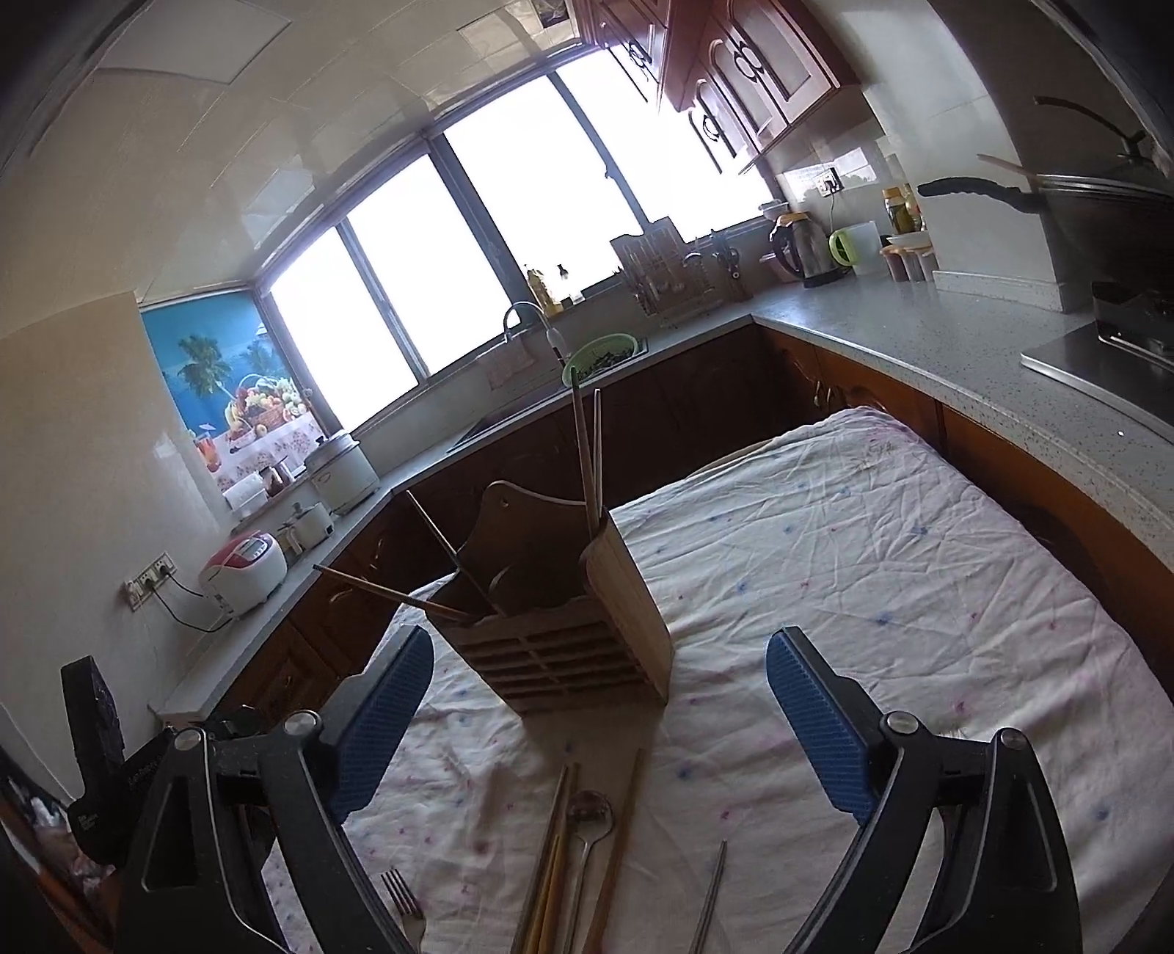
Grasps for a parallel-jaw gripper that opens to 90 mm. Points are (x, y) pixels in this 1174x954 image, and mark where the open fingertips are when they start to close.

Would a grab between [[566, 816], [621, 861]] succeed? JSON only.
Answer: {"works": false, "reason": "slips"}

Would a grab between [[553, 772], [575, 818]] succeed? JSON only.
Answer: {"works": false, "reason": "finger_hits_object"}

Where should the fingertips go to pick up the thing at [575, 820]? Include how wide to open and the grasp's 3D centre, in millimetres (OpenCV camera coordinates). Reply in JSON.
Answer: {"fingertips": [[570, 790], [613, 842]], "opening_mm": 59, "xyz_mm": [-4, 206, 248]}

